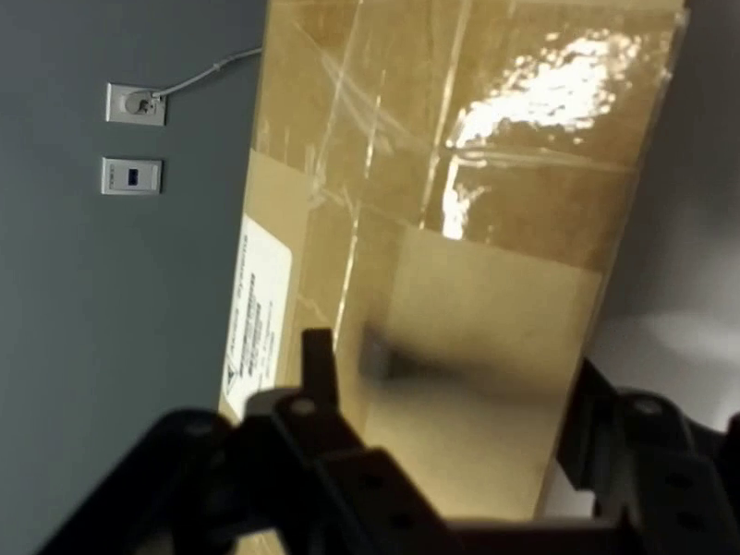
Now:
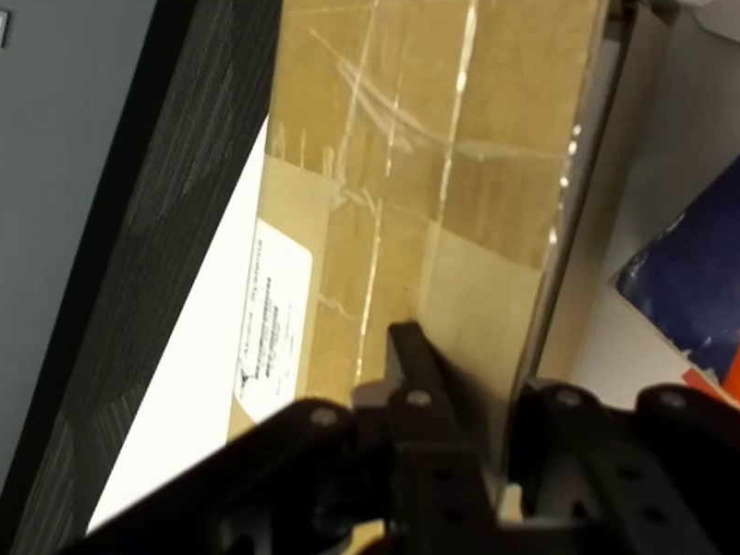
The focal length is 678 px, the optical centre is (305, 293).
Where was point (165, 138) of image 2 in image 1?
hidden
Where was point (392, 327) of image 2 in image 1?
moved
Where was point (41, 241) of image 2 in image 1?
[216, 368]
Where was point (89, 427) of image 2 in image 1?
hidden
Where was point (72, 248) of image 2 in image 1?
hidden
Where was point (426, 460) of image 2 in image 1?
on the gripper
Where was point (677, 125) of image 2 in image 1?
out of view
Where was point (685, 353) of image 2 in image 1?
out of view
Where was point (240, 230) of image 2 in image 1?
hidden
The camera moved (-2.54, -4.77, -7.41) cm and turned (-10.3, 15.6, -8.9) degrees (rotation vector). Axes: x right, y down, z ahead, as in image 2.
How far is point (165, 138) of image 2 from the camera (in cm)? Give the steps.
In image 1: hidden, so can't triangulate
Depth by eye ≈ 151.1 cm
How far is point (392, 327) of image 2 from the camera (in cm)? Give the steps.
In image 1: it moved, so can't triangulate
Depth by eye ≈ 16.6 cm
